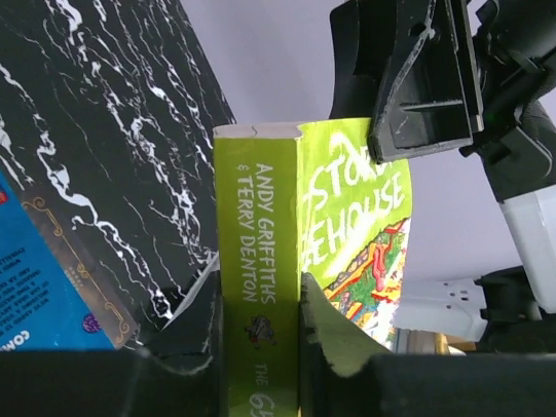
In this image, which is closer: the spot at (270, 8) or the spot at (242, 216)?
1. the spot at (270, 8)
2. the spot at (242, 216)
2. the spot at (242, 216)
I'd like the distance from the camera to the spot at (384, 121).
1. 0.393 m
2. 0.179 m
2. 0.179 m
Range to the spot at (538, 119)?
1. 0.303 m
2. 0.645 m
1. 0.303 m
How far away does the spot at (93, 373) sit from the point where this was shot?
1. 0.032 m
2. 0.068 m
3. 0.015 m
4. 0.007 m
1. 0.032 m
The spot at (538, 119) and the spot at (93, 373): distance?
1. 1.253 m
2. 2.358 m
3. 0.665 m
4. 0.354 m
4. 0.354 m
